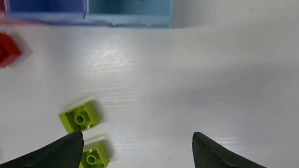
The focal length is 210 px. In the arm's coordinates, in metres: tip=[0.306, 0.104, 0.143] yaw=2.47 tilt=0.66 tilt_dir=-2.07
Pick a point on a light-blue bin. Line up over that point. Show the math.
Light-blue bin: at (130, 8)
Spot straight below the gripper: (154, 101)
Error right in the image ≈ -0.028 m
Error up in the image ≈ 0.109 m
Image right, in the arm's axes = (cos(yaw), sin(yaw)) = (cos(2.47), sin(2.47)) = (-0.783, 0.622)
Image up, in the arm's axes = (-sin(yaw), cos(yaw)) = (-0.622, -0.783)
Move = error right × image right + error up × image up = -0.028 × (-0.783, 0.622) + 0.109 × (-0.622, -0.783) = (-0.046, -0.103) m
Target = tip + move = (0.306, 0.104) + (-0.046, -0.103) = (0.260, 0.001) m
Length of the move = √((-0.046)² + (-0.103)²) = 0.113 m
Lined up already (within 0.02 m)? 0.113 ≥ 0.02, so no
